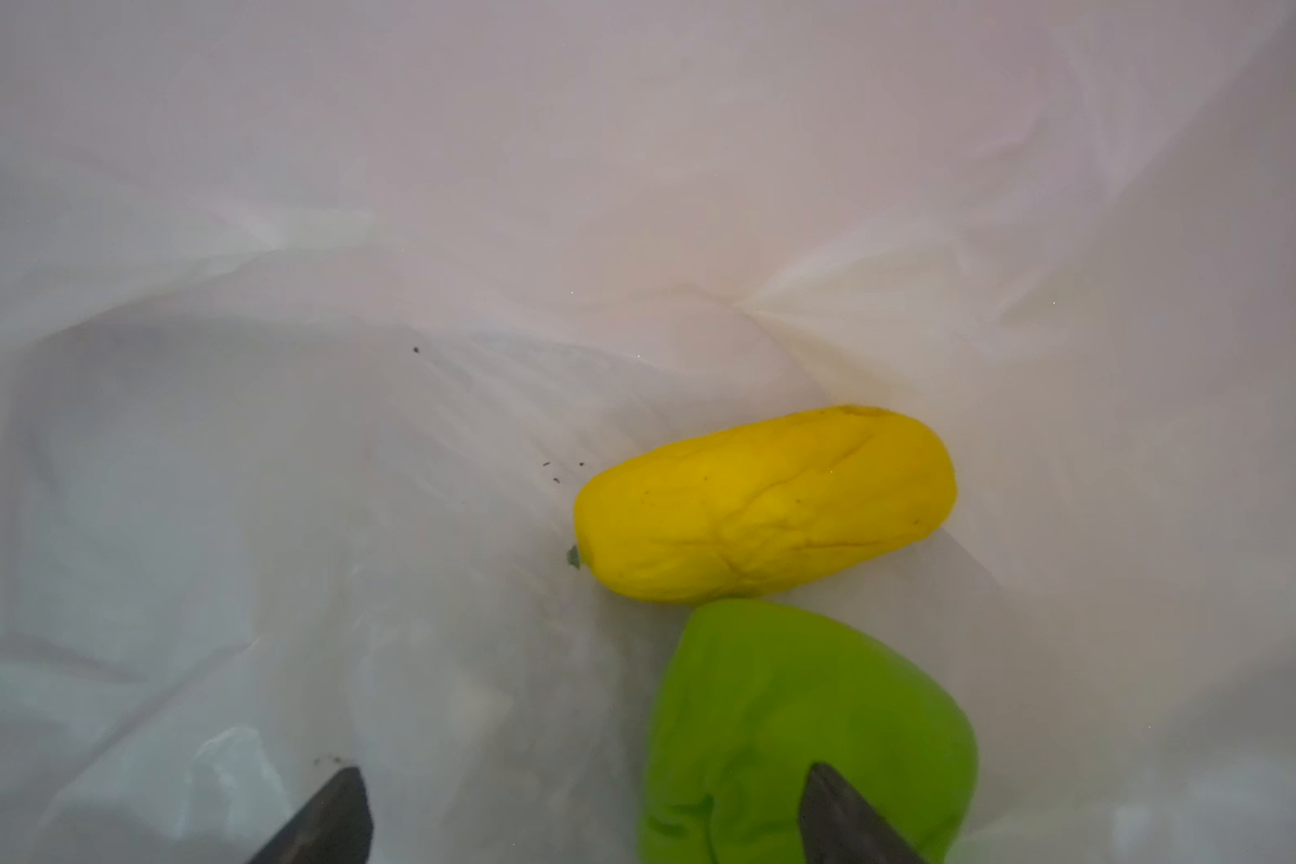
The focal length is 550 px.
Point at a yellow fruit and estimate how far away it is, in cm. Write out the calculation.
Position in the image: (765, 503)
Edges: (579, 554), (951, 461)
Span in the image = √((951 − 579)² + (554 − 461)²) = 383 px
True span ≈ 11.8 cm
Distance from the camera = focal length × true span / span in the image = 550 × 11.8 / 383 = 16.9 cm
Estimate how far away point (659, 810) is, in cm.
13.1
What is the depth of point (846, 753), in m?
0.122
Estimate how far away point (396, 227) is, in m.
0.229
